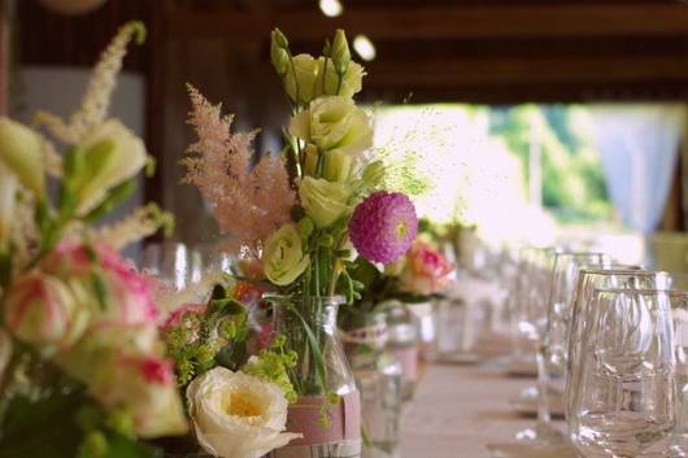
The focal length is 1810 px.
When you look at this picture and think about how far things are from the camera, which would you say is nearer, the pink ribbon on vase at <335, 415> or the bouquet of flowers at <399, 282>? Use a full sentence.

Depth-wise, of the pink ribbon on vase at <335, 415> and the bouquet of flowers at <399, 282>, the nearer is the pink ribbon on vase.

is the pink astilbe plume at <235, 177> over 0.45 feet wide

No.

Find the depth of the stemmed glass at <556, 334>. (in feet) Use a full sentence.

The picture puts the stemmed glass at <556, 334> at a depth of 6 feet.

